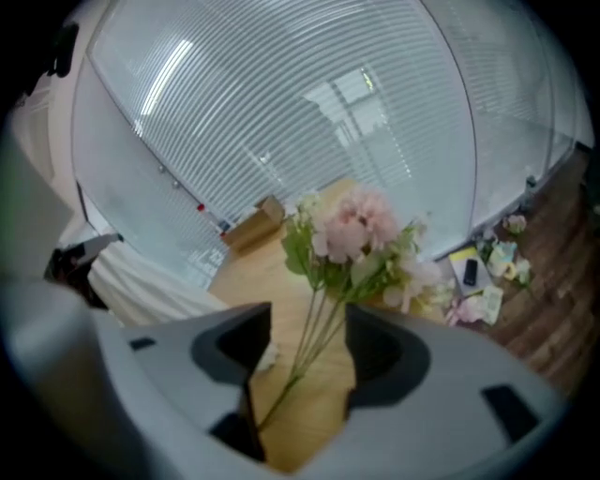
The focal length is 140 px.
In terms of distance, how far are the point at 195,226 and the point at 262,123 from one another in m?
0.580

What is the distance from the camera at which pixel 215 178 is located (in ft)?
1.528

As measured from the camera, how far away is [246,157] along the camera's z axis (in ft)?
1.364

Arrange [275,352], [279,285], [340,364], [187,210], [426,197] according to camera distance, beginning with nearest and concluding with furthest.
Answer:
1. [340,364]
2. [275,352]
3. [279,285]
4. [426,197]
5. [187,210]

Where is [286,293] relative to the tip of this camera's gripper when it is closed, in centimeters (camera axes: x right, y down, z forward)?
(-2.0, 4.1, 11.9)

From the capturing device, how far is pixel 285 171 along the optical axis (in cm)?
43.9

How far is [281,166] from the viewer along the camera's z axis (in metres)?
0.430

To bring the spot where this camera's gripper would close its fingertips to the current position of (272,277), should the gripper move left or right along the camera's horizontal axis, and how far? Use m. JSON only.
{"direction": "left", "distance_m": 0.054}

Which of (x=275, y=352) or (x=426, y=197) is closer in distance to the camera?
(x=275, y=352)

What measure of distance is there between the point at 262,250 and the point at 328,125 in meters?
0.409

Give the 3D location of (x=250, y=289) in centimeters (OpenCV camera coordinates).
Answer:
(-11.5, 11.5, 29.3)

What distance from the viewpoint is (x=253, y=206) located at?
507 millimetres

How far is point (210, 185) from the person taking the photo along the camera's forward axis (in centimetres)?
48.4

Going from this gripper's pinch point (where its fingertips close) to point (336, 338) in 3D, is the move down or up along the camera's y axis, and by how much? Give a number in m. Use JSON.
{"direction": "down", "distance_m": 0.062}

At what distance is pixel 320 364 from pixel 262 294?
0.545 feet

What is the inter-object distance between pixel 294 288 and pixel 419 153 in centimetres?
55.0

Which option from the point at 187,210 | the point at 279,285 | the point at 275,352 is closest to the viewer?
the point at 275,352

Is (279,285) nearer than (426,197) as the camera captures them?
Yes

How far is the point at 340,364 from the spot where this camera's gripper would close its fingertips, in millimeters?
91

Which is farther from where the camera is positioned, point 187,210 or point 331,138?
point 187,210

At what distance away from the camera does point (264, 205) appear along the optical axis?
407mm

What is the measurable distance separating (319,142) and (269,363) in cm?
51.1

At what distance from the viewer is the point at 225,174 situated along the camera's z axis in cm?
45.6

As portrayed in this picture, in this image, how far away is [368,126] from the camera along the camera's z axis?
0.324m

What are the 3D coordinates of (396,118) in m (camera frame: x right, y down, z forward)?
(0.274, -0.348, 0.295)

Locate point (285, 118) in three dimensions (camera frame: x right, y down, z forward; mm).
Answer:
(-49, -342, 335)

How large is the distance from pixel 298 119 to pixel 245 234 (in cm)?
39.3
